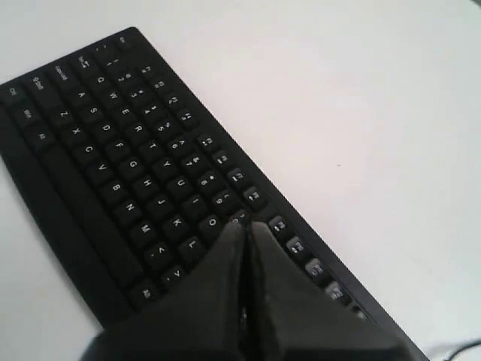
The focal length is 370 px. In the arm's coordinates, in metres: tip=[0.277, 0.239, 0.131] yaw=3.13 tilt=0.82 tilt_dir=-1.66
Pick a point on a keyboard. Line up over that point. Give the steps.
Keyboard: at (129, 176)
Spot straight below the gripper: (216, 312)
Error right in the image ~ -0.067 m
Error up in the image ~ 0.087 m
Image right, in the arm's axes = (cos(yaw), sin(yaw)) = (cos(3.13), sin(3.13)) = (-1.000, 0.012)
Image up, in the arm's axes = (-sin(yaw), cos(yaw)) = (-0.012, -1.000)
Move = error right * image right + error up * image up = -0.067 * (-1.000, 0.012) + 0.087 * (-0.012, -1.000) = (0.066, -0.088) m
Target = tip + move = (0.277, 0.239) + (0.066, -0.088) = (0.343, 0.151) m
Length of the move = sqrt(0.066**2 + (-0.088)**2) = 0.110 m
Already lined up (within 0.02 m)? 0.110 >= 0.02, so no
